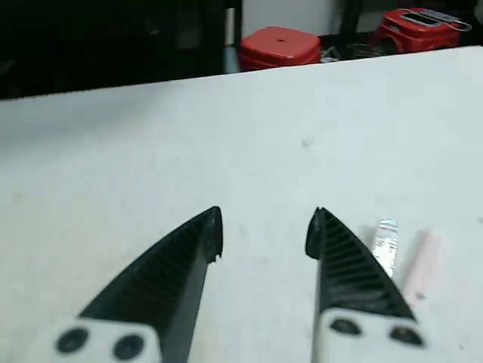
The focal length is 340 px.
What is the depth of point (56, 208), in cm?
29.6
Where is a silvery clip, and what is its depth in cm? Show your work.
Pixel: (387, 240)
Edges: (372, 245), (396, 248)
Span in the image = √((396 − 372)² + (248 − 245)²) = 24 px
True span ≈ 1.7 cm
Depth = focal length × true span ÷ span in the image = 340 × 1.7 ÷ 24 = 24.1 cm
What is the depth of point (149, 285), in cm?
9.5
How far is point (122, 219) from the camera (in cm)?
28.6
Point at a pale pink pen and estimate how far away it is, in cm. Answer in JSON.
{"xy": [419, 265], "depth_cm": 24.9}
